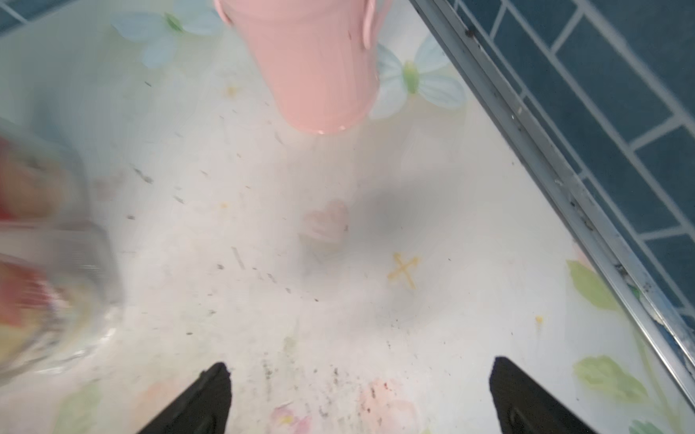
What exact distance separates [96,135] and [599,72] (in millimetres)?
430

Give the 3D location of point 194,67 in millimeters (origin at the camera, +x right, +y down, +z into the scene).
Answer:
(-149, -136, 265)

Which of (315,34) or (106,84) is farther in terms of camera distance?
(106,84)

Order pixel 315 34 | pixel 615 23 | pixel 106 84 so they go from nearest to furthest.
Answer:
pixel 315 34 → pixel 615 23 → pixel 106 84

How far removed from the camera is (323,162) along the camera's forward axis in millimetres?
227

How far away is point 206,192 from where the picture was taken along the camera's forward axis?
0.231 metres

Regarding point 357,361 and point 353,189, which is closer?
point 357,361

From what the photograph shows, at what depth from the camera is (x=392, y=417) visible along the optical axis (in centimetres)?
17.7

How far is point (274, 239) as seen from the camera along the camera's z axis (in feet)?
0.706

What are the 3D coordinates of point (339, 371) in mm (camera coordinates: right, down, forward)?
(-6, 102, 187)

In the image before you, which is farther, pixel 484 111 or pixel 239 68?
pixel 239 68

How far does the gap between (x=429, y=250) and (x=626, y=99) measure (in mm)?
171

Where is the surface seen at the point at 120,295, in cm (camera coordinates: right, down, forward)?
(-18.1, 5.9, 21.7)

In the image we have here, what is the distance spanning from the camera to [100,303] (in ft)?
0.702

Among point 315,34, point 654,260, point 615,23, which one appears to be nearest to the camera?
point 315,34

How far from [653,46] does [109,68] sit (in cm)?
44.6

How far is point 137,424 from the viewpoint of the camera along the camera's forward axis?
19.2 centimetres

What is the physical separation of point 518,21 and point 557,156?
0.405ft

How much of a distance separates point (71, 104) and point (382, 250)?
0.331m

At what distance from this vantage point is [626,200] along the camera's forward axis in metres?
0.216

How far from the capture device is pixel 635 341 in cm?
17.3

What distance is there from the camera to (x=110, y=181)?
24.4 cm

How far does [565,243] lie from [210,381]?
23.3 cm
